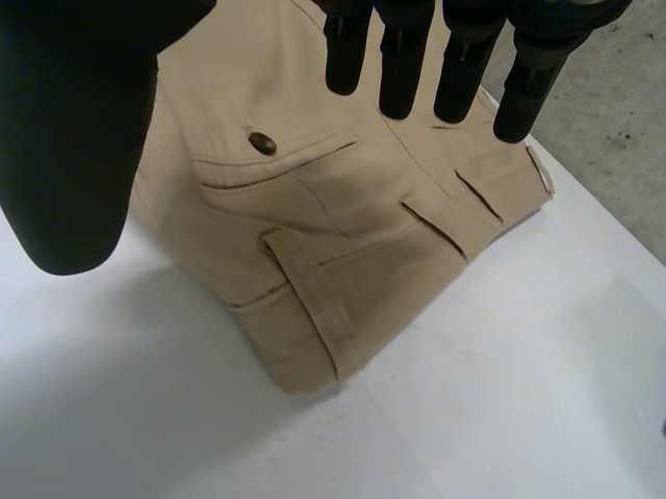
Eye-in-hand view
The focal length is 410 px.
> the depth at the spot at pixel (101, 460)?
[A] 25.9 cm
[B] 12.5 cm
[B] 12.5 cm
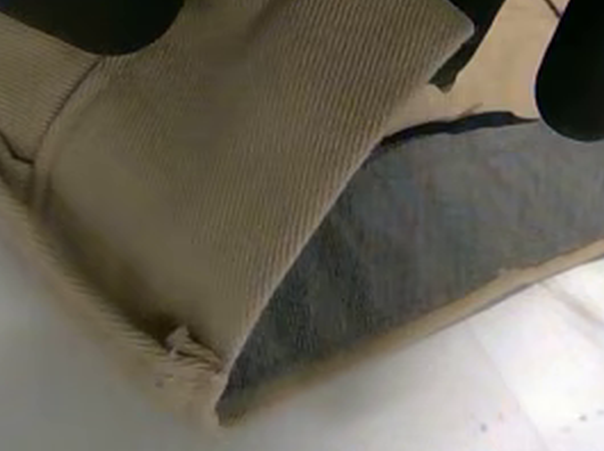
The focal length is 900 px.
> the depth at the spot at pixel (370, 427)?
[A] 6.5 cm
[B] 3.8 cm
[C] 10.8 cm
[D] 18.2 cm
[D] 18.2 cm
